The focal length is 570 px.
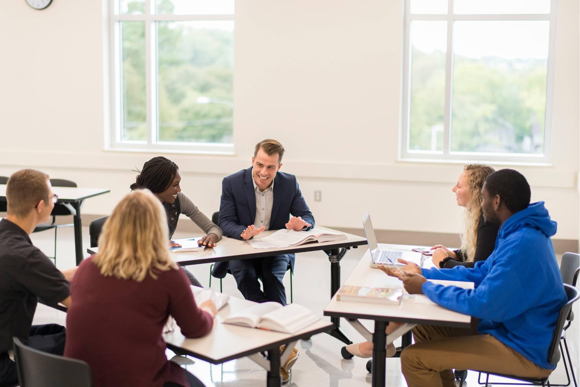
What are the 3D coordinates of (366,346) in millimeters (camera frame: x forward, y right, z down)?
(2883, 388, 779)

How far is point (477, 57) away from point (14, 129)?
5.59 m

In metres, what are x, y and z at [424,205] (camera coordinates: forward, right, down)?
(6.12, 1.46, 0.13)

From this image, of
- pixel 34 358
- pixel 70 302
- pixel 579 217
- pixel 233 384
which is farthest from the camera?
pixel 579 217

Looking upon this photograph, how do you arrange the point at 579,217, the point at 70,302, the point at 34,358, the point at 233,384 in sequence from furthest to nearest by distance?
the point at 579,217
the point at 233,384
the point at 70,302
the point at 34,358

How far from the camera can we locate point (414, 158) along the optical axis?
6254 mm

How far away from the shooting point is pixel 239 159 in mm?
6492

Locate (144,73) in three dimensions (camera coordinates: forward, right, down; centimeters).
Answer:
(693, -178, -146)

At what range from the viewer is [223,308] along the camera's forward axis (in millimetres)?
2166

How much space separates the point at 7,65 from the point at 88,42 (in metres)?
1.13

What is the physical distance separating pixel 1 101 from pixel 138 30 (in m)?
1.96

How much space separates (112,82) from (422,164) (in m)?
3.82

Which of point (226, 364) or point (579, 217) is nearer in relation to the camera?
point (226, 364)

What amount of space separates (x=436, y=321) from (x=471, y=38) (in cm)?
482

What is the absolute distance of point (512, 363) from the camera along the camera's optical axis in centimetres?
213

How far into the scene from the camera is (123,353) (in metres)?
1.71

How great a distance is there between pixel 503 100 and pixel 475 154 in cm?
66

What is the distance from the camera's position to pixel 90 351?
173 cm

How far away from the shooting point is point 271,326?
6.34ft

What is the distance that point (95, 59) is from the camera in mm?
6770

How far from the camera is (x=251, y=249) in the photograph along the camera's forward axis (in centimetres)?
307

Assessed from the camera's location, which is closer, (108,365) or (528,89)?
(108,365)

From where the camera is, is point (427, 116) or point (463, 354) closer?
point (463, 354)
